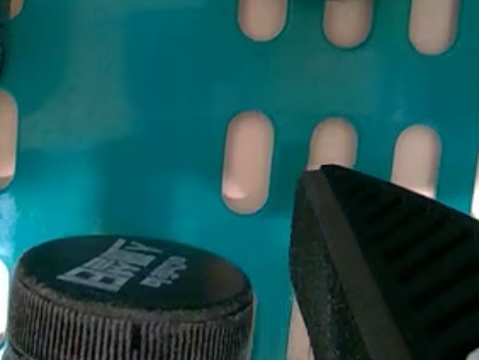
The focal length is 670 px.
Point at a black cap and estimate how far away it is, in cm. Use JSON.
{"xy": [131, 328], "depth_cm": 9.1}
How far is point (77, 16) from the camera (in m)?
0.144
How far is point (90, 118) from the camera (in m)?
0.146
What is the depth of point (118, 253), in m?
0.118
